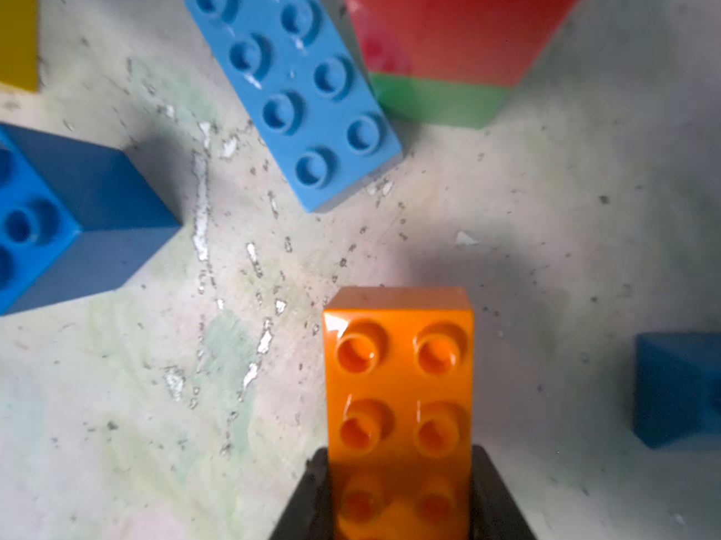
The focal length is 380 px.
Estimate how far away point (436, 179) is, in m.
0.120
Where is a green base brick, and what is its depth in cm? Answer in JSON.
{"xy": [421, 100], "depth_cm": 9.7}
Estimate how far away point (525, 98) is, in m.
0.117
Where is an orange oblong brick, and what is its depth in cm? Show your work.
Pixel: (399, 346)
Endpoints: (328, 428), (470, 428)
Apparent size = 470 - 328 = 142 px
Actual size ≈ 3.0 cm
Depth = focal length · actual size / apparent size = 380 · 3.0 / 142 = 8.0 cm
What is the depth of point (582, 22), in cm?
11.5
